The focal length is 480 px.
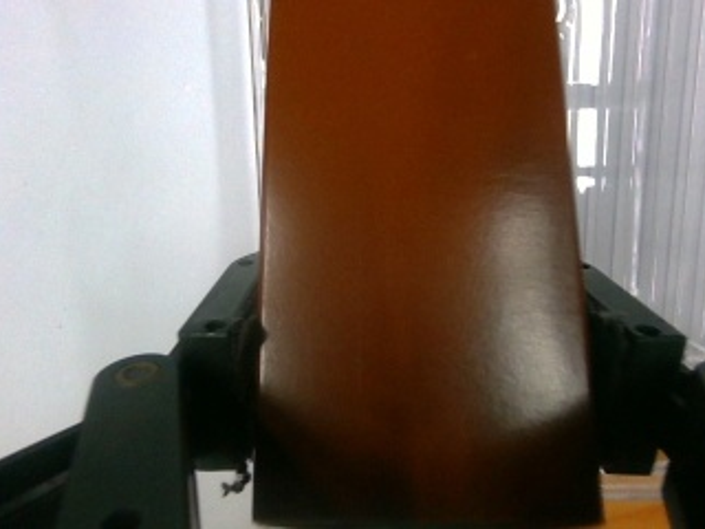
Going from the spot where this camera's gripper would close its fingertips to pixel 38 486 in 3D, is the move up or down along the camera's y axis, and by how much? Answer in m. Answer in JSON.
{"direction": "down", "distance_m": 0.022}

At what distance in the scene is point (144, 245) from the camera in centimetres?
18.8

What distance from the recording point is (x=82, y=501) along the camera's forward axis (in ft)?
0.160

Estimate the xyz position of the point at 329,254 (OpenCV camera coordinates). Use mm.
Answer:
(-4, -2, 73)

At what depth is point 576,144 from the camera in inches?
6.72

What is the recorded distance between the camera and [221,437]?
0.253 feet

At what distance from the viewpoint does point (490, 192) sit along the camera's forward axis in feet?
0.238

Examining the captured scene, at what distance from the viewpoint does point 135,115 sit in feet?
0.587

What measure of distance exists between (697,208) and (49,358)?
0.854 ft

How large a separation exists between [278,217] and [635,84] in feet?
0.506

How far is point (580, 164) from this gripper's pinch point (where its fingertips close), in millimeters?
103

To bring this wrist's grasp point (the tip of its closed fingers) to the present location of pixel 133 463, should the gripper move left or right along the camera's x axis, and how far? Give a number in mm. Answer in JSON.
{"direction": "left", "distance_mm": 34}

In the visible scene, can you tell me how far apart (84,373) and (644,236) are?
8.97 inches

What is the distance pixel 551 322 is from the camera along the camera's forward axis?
0.238 ft

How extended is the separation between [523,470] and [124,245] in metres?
0.168

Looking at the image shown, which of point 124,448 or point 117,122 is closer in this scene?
point 124,448

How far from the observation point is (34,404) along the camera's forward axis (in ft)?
0.670

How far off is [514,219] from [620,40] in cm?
13.4

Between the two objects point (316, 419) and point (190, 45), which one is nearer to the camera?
point (316, 419)

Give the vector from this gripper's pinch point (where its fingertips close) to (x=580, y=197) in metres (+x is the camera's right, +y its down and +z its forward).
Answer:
(0.073, -0.031, 0.062)

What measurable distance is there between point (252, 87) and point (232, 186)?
1.45 inches

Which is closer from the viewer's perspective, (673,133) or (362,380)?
(362,380)

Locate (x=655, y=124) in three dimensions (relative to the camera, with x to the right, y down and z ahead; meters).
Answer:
(0.108, -0.050, 0.168)

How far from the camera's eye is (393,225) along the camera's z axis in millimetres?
73

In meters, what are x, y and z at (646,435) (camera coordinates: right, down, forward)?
(0.046, 0.027, 0.074)
